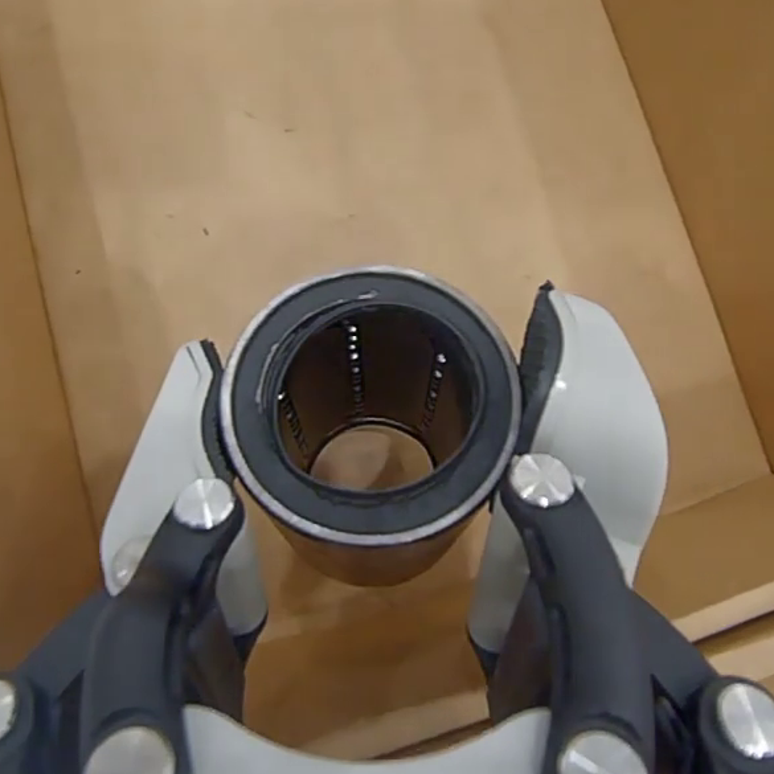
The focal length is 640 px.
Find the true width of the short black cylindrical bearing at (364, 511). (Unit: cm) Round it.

5 cm

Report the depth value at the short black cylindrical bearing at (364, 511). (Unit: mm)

98 mm

